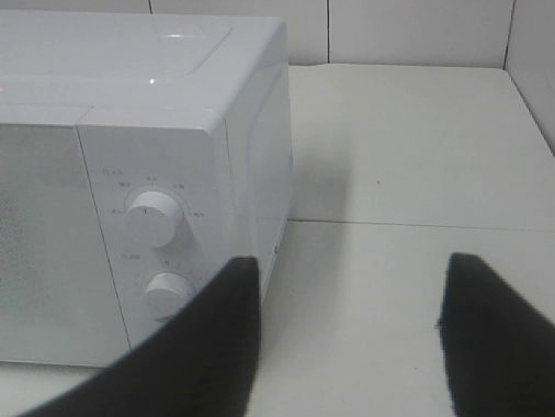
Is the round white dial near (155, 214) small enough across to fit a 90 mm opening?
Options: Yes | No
Yes
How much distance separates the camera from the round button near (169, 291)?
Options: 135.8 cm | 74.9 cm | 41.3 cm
41.3 cm
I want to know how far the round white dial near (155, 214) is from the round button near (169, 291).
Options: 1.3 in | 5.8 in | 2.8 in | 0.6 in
2.8 in
